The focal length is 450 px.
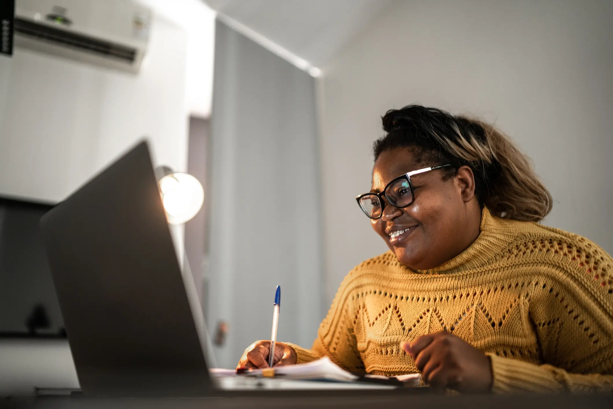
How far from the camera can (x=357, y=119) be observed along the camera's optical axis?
7.22 ft

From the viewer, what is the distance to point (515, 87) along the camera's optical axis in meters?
1.54

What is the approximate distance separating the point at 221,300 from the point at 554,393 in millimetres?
1965

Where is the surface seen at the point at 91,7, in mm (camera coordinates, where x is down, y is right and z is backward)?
(-1023, -1119, -2348)

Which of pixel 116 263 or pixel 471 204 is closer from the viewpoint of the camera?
pixel 116 263

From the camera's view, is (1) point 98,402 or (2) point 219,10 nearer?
(1) point 98,402

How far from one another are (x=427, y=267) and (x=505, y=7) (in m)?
1.12

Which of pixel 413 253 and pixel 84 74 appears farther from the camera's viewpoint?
pixel 84 74

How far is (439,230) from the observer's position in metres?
1.03

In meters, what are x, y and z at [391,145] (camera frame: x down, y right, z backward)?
(-0.15, 0.22, -1.15)

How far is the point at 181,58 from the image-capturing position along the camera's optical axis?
2719 millimetres

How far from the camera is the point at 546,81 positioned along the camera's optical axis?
57.2 inches

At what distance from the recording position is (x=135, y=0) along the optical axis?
8.51 ft

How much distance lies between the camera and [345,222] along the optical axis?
218cm

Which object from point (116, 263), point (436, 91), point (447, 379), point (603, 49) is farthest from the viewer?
point (436, 91)

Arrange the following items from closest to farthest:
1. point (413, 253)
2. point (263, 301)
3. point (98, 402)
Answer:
1. point (98, 402)
2. point (413, 253)
3. point (263, 301)

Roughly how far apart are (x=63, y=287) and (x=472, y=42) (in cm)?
165

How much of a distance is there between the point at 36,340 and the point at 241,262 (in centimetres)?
96

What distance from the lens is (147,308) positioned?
1.50ft

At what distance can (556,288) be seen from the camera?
872 mm

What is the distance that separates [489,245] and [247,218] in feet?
5.10

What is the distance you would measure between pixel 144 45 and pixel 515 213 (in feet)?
6.79

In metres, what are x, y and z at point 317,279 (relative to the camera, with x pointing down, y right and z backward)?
(0.40, 0.06, -2.42)
